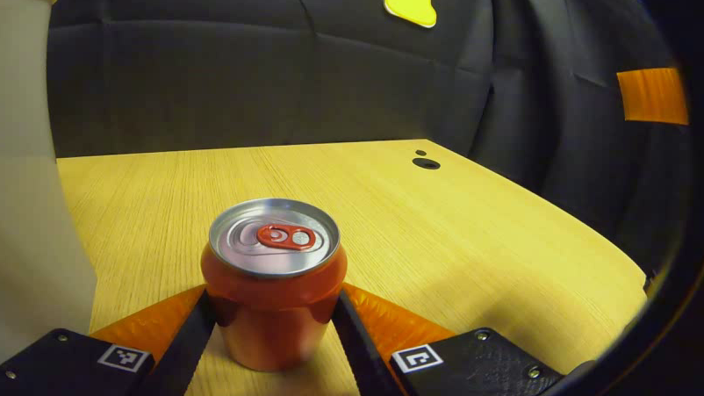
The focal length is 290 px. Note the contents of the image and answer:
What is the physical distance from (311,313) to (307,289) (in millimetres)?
16

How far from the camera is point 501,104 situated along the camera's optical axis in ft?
2.27

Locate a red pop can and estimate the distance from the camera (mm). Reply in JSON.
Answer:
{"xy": [273, 284], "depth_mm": 92}

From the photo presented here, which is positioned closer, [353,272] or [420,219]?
[353,272]

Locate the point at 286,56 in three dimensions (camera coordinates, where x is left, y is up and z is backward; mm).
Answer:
(92, 253, -383)

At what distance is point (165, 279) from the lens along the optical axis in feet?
0.61

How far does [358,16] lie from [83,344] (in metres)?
0.55

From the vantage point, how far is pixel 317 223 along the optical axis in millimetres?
114

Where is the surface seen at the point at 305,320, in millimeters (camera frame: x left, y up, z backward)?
(16, -58, -106)

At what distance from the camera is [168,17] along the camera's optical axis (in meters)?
0.25

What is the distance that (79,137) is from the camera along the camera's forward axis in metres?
0.28

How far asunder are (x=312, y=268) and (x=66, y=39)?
471 mm

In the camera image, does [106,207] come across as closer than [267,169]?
Yes

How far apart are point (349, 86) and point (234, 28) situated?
23.6cm

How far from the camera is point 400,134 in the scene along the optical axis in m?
0.62

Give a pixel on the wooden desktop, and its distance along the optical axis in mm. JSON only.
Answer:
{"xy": [465, 236], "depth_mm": 333}

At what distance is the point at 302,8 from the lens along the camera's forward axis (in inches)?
13.37

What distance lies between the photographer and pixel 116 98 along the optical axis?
0.28 meters

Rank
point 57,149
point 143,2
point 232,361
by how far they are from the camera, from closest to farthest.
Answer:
point 232,361 < point 143,2 < point 57,149
